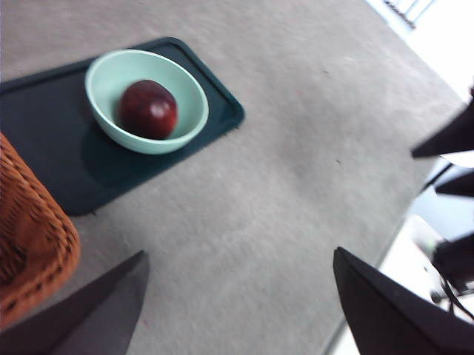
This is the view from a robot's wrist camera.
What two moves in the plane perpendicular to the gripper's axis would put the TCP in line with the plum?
Just 97 mm left and 17 mm up.
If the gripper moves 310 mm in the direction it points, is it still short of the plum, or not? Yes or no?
No.
